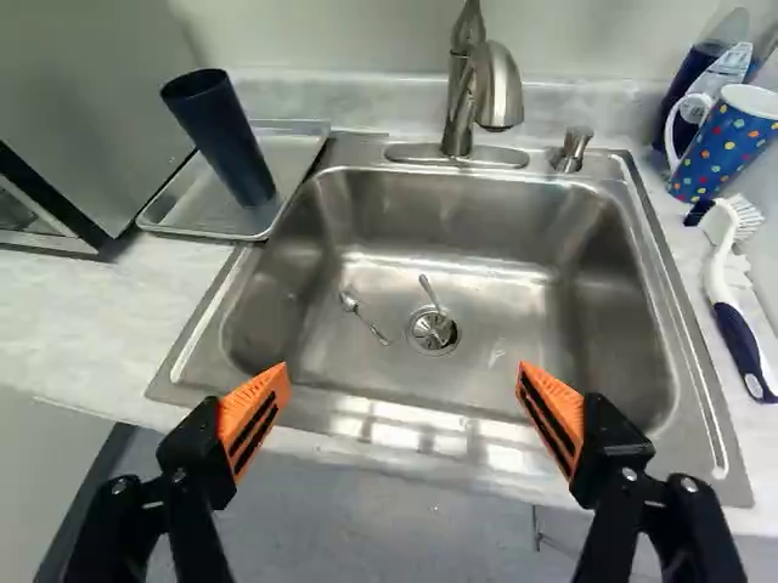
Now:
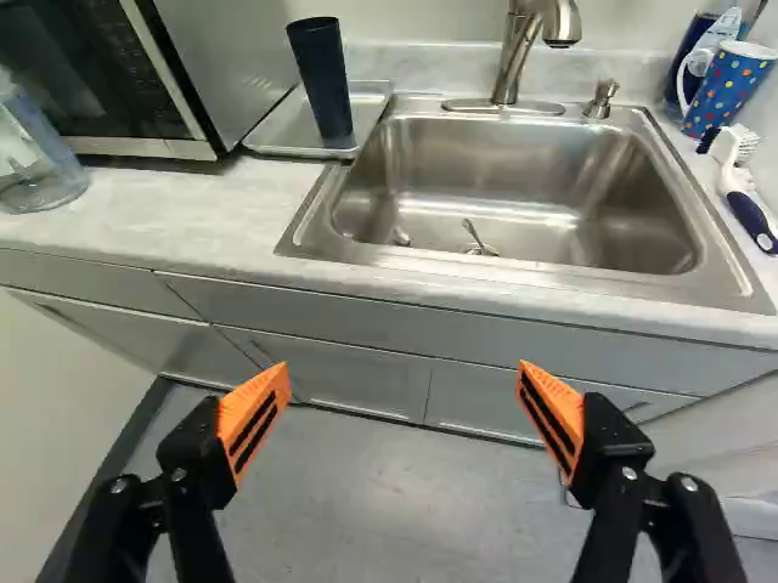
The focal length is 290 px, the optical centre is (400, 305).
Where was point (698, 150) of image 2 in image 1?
[686, 220]
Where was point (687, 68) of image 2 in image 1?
[679, 114]
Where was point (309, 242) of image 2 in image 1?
[192, 372]
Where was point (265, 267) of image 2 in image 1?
[135, 417]
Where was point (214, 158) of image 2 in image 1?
[94, 251]
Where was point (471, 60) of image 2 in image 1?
[421, 95]
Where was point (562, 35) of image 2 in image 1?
[497, 119]
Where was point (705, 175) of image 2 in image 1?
[691, 262]
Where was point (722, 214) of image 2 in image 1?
[705, 329]
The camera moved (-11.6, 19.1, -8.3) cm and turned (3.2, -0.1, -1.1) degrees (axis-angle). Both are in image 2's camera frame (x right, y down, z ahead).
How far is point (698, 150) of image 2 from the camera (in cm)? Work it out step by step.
In image 1: (686, 220)
Lens distortion: too large to triangulate
Estimated depth ≈ 50.9 cm
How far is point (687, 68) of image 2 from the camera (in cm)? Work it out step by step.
In image 1: (679, 114)
Lens distortion: too large to triangulate
Estimated depth ≈ 51.9 cm
